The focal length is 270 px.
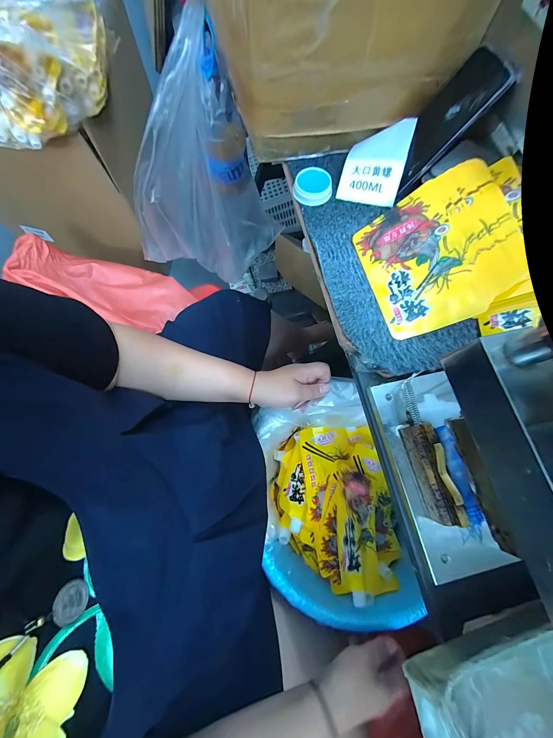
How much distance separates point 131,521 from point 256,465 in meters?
0.228

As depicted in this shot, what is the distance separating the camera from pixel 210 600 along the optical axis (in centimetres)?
31.2

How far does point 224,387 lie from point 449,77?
0.534 meters

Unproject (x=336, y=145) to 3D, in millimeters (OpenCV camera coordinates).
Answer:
(99, -370, 439)

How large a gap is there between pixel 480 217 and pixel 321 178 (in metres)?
0.240

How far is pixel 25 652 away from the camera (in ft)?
0.510

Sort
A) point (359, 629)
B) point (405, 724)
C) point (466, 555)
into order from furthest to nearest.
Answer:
point (405, 724) → point (359, 629) → point (466, 555)

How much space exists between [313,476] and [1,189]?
121.6 cm

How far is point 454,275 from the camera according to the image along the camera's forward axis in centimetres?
35.0

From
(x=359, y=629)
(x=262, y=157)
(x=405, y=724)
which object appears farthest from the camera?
(x=405, y=724)

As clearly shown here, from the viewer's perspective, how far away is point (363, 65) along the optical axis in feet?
1.135

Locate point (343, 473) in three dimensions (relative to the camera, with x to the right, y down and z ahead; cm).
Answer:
(12.2, 18.9, 48.0)

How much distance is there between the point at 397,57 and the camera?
34.4 cm

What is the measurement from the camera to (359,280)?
38.9cm

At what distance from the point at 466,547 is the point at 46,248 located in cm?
116.7

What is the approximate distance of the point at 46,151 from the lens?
0.701 metres

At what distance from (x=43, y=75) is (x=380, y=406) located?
0.962 metres

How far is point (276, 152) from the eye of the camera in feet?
1.444

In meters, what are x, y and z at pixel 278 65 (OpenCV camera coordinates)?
(0.003, -0.394, 0.345)

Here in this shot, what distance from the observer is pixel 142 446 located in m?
0.278

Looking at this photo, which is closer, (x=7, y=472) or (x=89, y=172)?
(x=7, y=472)

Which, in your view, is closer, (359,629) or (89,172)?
(359,629)
